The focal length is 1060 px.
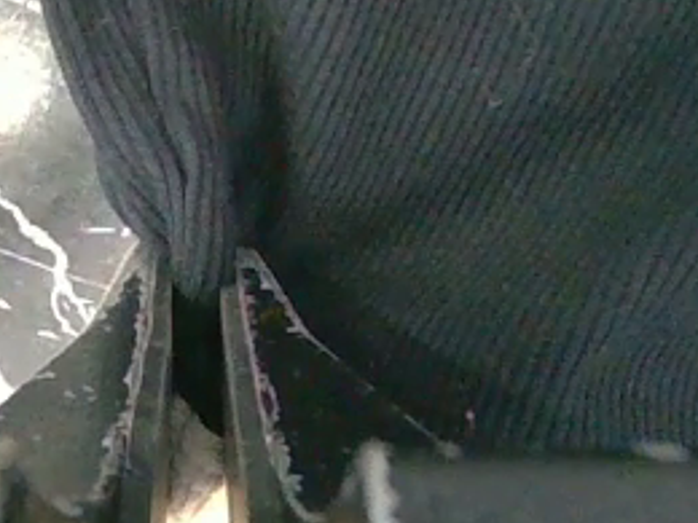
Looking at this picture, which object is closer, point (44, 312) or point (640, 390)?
point (640, 390)

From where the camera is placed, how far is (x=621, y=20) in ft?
0.453

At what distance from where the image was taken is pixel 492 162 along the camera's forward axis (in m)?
0.147

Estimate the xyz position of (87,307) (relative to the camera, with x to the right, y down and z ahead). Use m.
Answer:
(-0.045, 0.008, 0.180)

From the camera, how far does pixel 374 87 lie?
14.1 cm

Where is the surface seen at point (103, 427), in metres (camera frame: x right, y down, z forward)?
(-0.020, 0.013, 0.086)

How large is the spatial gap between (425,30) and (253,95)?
2.4 centimetres

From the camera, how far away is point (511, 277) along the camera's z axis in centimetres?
15.4

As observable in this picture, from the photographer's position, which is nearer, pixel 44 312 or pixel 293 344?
pixel 293 344

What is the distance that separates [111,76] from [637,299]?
0.255ft

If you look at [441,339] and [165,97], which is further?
[441,339]

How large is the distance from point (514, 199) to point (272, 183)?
3.3 cm

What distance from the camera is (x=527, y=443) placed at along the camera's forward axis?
16.2 cm

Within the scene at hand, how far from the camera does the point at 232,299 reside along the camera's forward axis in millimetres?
125

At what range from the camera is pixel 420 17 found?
137 mm

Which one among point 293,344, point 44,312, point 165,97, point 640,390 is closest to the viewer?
point 293,344

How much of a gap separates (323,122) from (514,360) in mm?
45

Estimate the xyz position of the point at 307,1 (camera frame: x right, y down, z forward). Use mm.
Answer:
(-5, -34, 135)

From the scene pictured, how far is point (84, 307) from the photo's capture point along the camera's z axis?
0.592 ft

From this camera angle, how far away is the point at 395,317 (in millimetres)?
158

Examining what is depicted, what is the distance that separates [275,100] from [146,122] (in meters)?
0.018

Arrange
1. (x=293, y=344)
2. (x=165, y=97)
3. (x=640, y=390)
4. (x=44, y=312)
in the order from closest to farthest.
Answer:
(x=293, y=344), (x=165, y=97), (x=640, y=390), (x=44, y=312)

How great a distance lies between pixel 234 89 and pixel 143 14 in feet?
0.052
